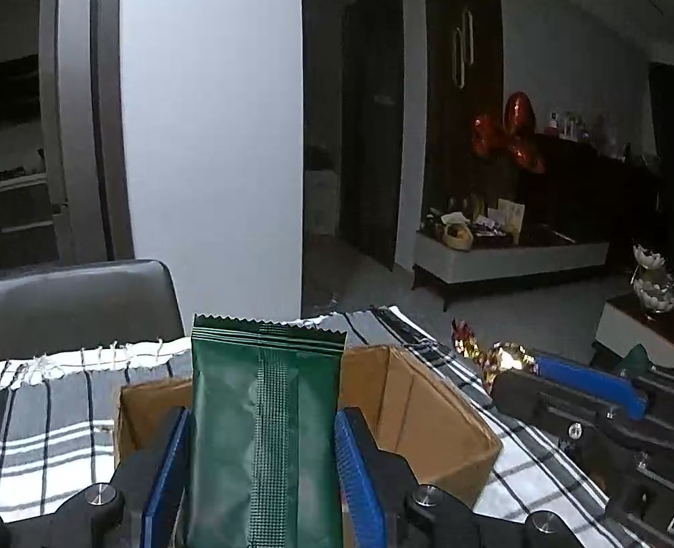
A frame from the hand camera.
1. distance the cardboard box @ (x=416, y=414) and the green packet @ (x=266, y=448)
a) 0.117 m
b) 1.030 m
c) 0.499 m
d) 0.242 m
d
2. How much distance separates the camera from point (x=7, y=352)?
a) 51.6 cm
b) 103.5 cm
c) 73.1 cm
a
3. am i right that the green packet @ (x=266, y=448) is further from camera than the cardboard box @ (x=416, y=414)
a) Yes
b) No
b
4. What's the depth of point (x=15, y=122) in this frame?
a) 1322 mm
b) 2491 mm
b
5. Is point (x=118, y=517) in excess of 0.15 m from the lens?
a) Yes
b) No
b
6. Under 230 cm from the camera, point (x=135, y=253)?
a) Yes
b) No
a
